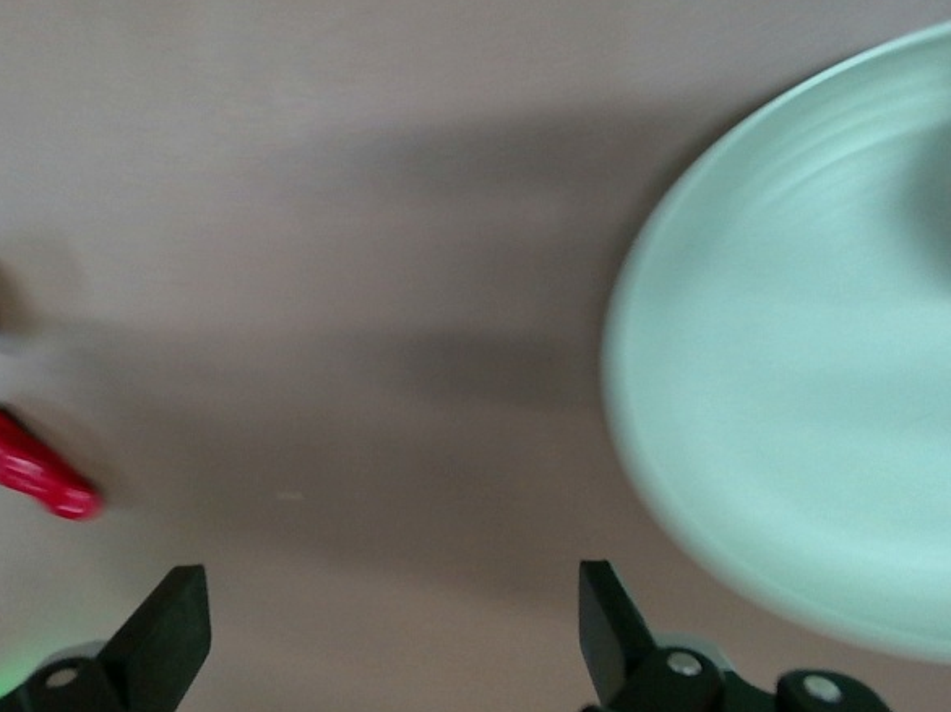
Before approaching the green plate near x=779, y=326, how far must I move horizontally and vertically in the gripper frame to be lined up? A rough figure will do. 15 centimeters right, 6 centimeters up
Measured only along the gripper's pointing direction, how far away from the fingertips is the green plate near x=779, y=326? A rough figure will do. 9 centimeters
